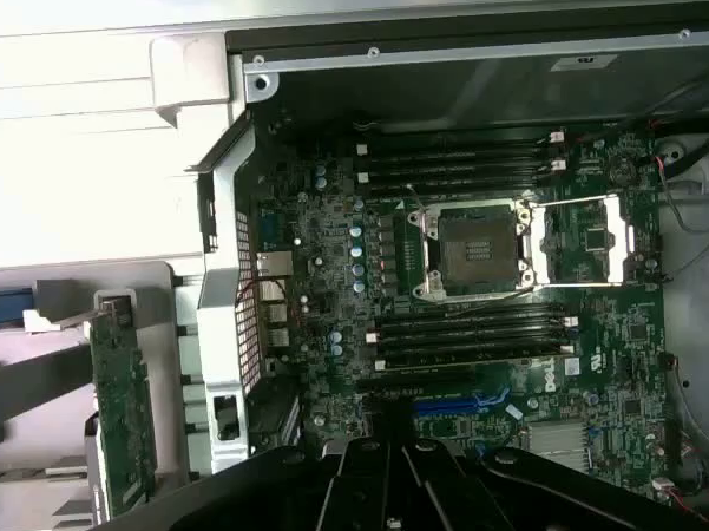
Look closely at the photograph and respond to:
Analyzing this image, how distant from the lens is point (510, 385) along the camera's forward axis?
35.2cm

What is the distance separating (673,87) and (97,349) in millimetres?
392

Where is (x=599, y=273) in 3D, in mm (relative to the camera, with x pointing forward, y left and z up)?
(350, -187, -6)

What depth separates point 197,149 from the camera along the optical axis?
0.673ft

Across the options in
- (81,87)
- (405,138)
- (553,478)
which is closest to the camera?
(553,478)

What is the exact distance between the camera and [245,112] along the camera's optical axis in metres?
0.208

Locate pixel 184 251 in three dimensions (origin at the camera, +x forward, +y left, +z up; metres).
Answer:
(0.370, 0.135, 0.011)

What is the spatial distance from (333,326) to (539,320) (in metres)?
0.157

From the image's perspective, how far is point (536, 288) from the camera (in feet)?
1.139

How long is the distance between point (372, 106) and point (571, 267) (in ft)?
0.631

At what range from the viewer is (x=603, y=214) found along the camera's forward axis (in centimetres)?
31.5

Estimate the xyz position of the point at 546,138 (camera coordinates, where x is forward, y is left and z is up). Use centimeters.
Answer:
(34.1, -14.2, 9.4)

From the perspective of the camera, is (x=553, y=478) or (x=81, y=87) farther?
(x=81, y=87)

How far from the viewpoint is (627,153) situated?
0.350m

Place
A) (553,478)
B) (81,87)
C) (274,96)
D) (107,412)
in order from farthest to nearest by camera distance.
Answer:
(81,87) > (107,412) > (274,96) > (553,478)

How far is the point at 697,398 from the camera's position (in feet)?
1.199

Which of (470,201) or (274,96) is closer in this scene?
(274,96)

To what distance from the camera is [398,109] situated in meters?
0.307

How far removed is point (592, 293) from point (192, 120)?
304mm

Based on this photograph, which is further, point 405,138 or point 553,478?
point 405,138

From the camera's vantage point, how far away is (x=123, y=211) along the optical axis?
0.371 metres

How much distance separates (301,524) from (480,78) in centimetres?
24.1

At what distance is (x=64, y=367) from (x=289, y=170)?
8.35 inches
